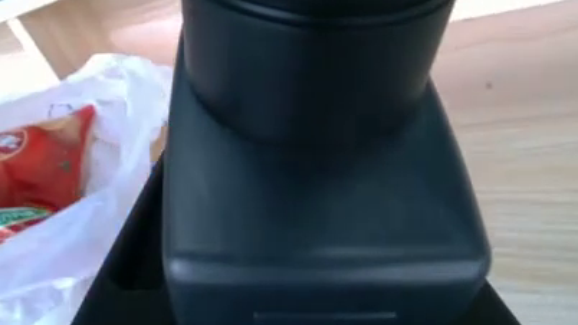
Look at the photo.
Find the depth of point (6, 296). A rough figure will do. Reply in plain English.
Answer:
Around 24 centimetres.
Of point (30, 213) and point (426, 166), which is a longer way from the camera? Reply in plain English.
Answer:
It's point (30, 213).
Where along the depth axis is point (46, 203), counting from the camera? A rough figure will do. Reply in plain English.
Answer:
Somewhere near 34 centimetres.
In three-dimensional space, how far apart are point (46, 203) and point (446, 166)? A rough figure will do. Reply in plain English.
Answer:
It comes to 34 centimetres.
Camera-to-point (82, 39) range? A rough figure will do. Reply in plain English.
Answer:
Estimated at 53 centimetres.
